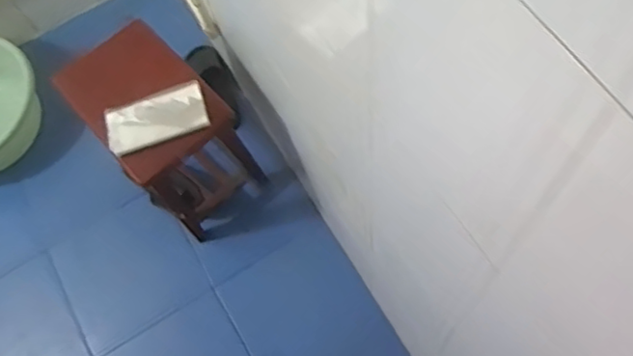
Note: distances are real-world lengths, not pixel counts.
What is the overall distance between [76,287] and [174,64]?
63.2 cm

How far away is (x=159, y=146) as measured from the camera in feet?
3.853

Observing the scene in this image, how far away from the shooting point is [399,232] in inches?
49.64

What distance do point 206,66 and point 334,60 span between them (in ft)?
1.610

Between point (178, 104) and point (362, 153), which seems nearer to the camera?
point (178, 104)

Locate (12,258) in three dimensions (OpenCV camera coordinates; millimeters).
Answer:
(-745, 195, 1573)

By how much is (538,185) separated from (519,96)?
0.167 metres

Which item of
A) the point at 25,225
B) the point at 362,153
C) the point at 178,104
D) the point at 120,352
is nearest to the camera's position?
the point at 178,104

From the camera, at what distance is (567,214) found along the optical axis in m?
1.123

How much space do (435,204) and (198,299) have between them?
23.51 inches

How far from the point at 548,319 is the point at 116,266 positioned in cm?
98.5

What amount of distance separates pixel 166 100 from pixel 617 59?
98.5 centimetres

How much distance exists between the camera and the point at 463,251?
3.989ft

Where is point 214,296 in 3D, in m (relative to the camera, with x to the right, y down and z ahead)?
(-0.231, 0.270, 1.459)

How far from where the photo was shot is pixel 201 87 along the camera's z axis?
3.956 ft

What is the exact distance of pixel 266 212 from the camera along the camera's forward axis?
5.018ft

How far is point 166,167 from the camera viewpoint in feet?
3.889

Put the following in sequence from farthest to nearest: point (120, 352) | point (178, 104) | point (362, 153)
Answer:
point (120, 352) → point (362, 153) → point (178, 104)

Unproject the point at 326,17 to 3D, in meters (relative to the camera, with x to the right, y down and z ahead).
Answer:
(0.021, -0.316, 1.224)

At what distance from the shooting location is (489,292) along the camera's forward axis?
1190 millimetres

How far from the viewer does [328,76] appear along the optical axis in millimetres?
1262

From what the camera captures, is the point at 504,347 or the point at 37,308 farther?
the point at 37,308

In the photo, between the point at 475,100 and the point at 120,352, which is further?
the point at 120,352
